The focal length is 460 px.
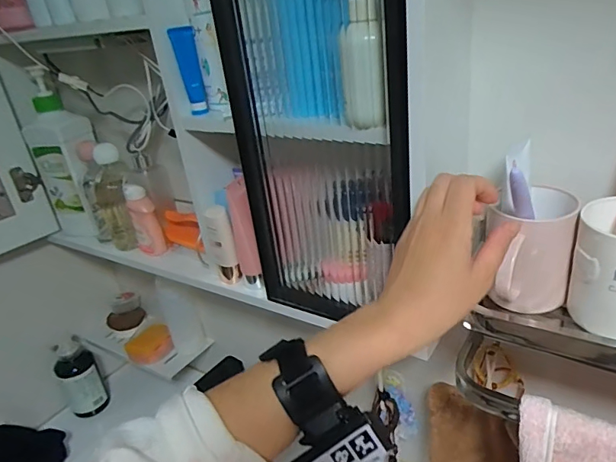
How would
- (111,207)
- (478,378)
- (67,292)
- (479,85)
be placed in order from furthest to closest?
(67,292) > (111,207) > (478,378) > (479,85)

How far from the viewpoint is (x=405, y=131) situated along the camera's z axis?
1.253ft

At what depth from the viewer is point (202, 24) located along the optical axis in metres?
0.55

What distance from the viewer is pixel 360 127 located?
0.41 metres

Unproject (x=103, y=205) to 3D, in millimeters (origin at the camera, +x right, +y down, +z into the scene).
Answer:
(-337, -42, 787)

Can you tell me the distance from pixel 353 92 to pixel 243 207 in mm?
238

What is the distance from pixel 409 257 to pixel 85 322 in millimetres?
1365

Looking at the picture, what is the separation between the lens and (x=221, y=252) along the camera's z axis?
0.62 meters

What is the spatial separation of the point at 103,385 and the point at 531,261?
885mm

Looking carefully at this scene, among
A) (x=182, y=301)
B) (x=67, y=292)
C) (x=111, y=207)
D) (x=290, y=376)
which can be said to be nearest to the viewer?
(x=290, y=376)

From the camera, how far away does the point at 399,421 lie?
2.214 ft

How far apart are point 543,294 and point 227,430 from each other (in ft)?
0.98

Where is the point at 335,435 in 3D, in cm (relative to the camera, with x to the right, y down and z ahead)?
(1.9, 13.8, 30.8)

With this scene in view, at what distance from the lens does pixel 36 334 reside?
52.83 inches

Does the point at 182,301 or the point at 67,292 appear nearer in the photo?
the point at 182,301

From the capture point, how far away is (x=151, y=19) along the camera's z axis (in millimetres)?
532

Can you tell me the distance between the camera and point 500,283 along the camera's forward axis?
1.232 feet

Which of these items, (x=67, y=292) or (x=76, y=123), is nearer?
(x=76, y=123)

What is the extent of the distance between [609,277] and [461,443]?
330 mm

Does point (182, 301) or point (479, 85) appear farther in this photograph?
point (182, 301)

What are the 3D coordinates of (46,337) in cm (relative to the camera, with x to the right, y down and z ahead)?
(-74.5, 30.5, 137.5)

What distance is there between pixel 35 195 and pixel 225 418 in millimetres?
694

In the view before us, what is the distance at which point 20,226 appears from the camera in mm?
812
